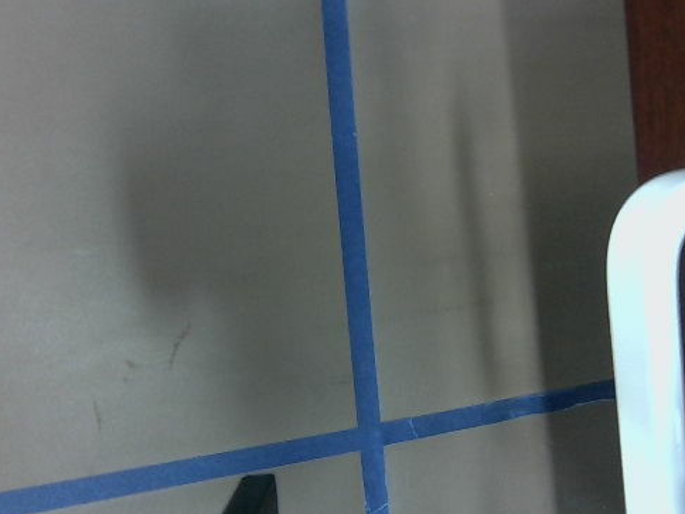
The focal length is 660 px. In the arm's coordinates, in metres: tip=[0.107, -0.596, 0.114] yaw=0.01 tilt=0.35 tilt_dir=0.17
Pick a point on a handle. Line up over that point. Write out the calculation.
Handle: at (654, 377)
Going straight down, the gripper lands at: (356, 375)
Error right in the image ~ 0.020 m
Error up in the image ~ 0.034 m
Image right, in the arm's axes = (cos(yaw), sin(yaw)) = (cos(0.01), sin(0.01)) = (1.000, 0.010)
Image up, in the arm's axes = (-sin(yaw), cos(yaw)) = (-0.010, 1.000)
Move = error right * image right + error up * image up = 0.020 * (1.000, 0.010) + 0.034 * (-0.010, 1.000) = (0.020, 0.034) m
Target = tip + move = (0.107, -0.596) + (0.020, 0.034) = (0.127, -0.562) m
Length of the move = sqrt(0.020**2 + 0.034**2) = 0.039 m
Lined up before the move (within 0.02 m)? 0.039 >= 0.02, so no
